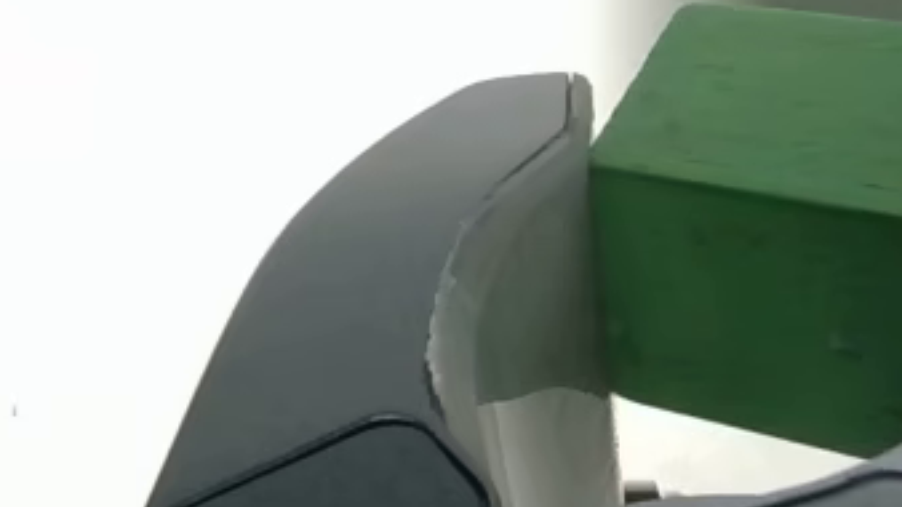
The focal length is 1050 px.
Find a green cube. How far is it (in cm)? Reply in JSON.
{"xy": [775, 156], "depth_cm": 10.9}
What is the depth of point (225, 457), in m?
0.07
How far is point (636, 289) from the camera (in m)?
0.12
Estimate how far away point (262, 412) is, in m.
0.08
